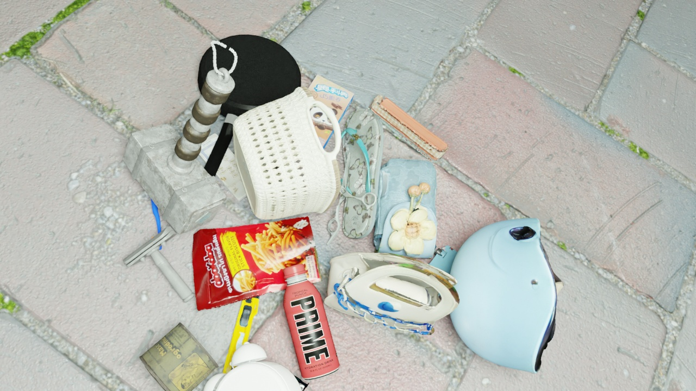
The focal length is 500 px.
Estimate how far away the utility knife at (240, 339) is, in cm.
80.5
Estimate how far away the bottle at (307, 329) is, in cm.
79.7
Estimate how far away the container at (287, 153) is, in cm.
81.9
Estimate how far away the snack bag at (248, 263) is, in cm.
84.7
